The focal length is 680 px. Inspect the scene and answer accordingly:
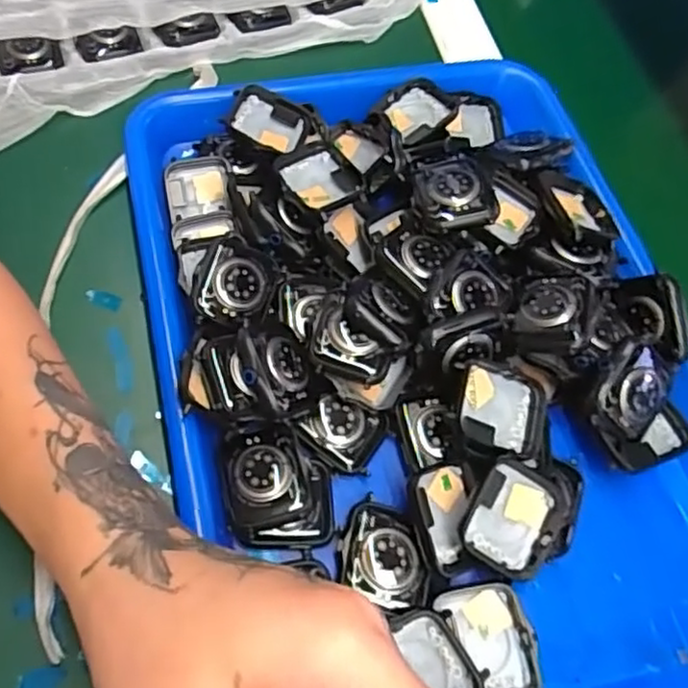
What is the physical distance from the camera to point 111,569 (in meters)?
0.201

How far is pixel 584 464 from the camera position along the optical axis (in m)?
0.344

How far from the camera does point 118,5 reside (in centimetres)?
38.7

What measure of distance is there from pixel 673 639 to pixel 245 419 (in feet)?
0.655

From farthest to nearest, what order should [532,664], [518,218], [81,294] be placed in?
[518,218]
[81,294]
[532,664]

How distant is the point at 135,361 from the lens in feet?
1.055

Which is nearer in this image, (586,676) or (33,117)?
(586,676)

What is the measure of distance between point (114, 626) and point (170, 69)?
31.8cm

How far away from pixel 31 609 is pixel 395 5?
1.309 feet

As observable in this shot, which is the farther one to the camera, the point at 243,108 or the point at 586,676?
the point at 243,108

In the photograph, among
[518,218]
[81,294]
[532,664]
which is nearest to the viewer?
[532,664]

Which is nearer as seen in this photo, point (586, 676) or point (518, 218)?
point (586, 676)

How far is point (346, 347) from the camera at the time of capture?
1.010 feet

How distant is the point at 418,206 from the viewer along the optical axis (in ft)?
1.117

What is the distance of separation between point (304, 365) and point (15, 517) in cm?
13.4

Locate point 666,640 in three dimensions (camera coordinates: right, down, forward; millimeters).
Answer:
(130, 121, 323)

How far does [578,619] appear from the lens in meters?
0.318

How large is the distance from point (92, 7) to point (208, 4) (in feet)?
0.238

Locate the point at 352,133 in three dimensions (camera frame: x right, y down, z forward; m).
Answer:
(0.004, -0.118, 0.370)

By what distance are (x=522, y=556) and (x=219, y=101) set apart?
26.7cm

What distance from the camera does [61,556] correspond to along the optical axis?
208mm

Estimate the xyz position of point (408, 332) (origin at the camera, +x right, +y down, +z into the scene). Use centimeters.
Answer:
(2.8, -0.6, 31.8)

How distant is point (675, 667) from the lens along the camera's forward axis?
31.8cm
